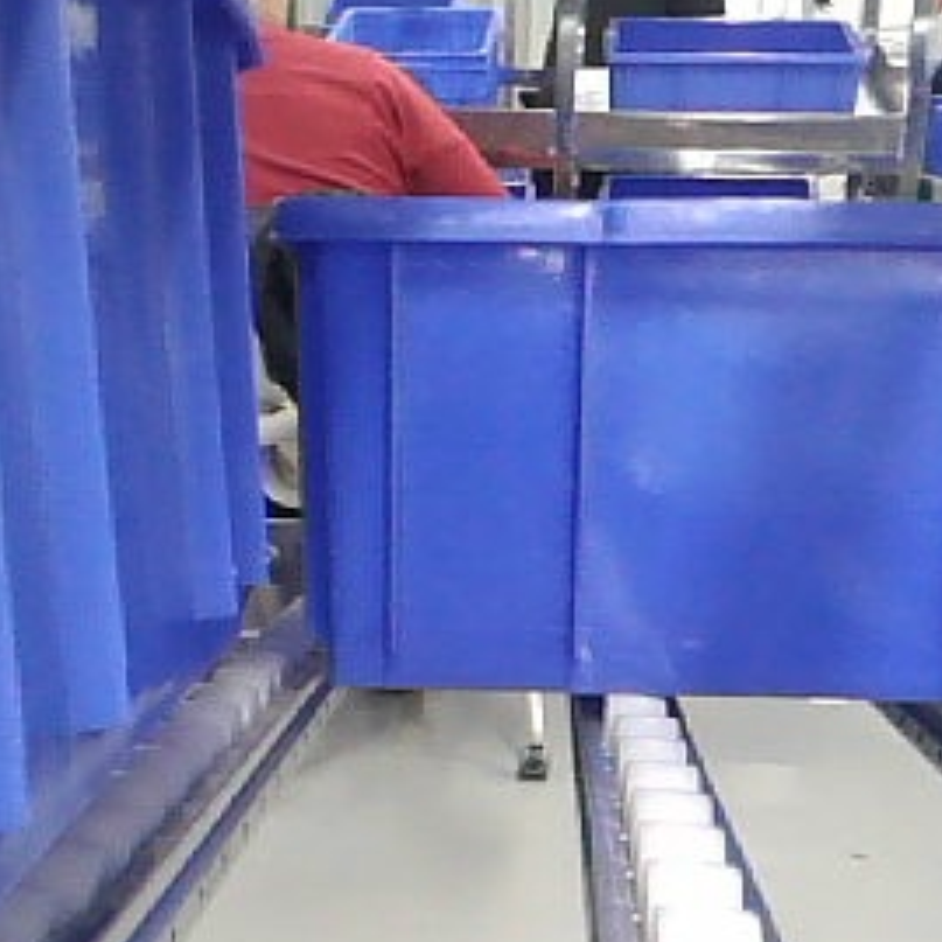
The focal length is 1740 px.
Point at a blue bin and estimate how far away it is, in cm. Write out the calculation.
Pixel: (901, 453)
Edge pixels: (785, 693), (795, 206)
Apparent size = √((795 − 785)² + (693 − 206)²) = 487 px
Physical size ≈ 16.9 cm
Depth = focal length × physical size / apparent size = 1740 × 16.9 / 487 = 60.4 cm
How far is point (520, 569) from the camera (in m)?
0.62
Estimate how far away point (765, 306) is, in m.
0.59
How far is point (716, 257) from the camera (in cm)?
59.1
